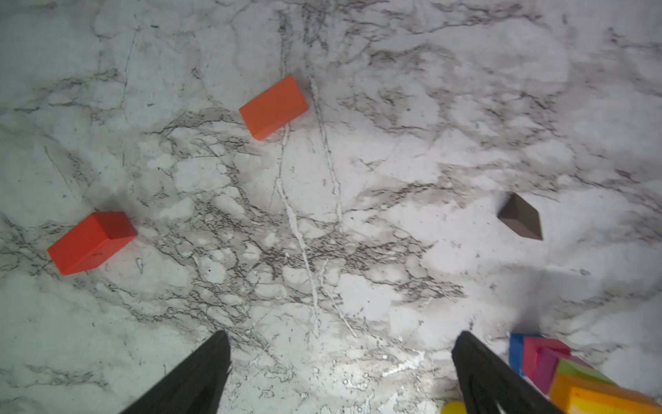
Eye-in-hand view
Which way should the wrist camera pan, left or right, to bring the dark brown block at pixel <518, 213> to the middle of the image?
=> right
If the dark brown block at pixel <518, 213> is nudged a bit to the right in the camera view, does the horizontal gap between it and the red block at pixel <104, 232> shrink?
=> no
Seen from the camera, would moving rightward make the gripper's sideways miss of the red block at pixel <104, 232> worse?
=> yes
